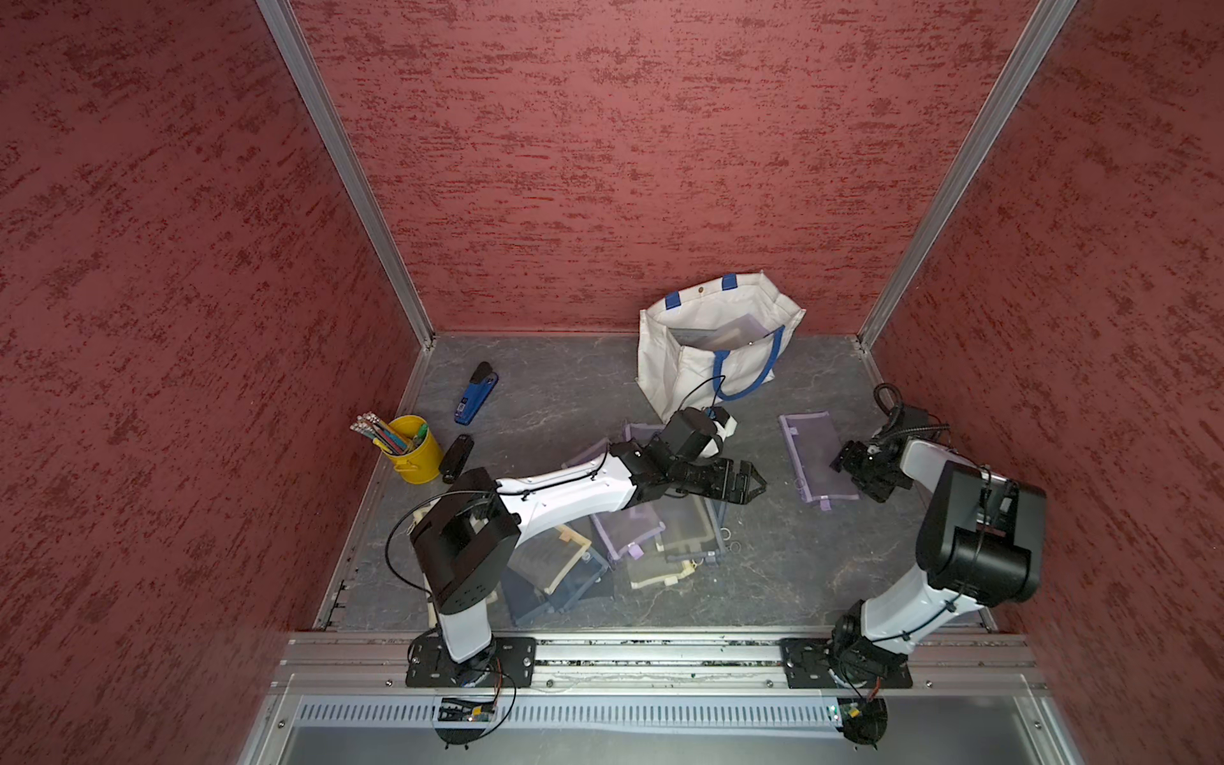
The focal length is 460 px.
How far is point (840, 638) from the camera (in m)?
0.684
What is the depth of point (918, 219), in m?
1.008
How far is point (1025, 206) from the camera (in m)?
0.783
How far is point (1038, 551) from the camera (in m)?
0.471
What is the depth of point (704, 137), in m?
0.862
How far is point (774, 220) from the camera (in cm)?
99.5
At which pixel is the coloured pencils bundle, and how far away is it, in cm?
(378, 431), 85.3 cm
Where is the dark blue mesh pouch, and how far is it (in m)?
(526, 603), 0.803 m
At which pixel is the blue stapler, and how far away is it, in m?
(484, 378), 1.114 m
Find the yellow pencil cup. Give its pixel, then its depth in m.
(421, 465), 0.903 m
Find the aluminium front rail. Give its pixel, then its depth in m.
(663, 666), 0.763 m
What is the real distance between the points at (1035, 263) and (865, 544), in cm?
56.8
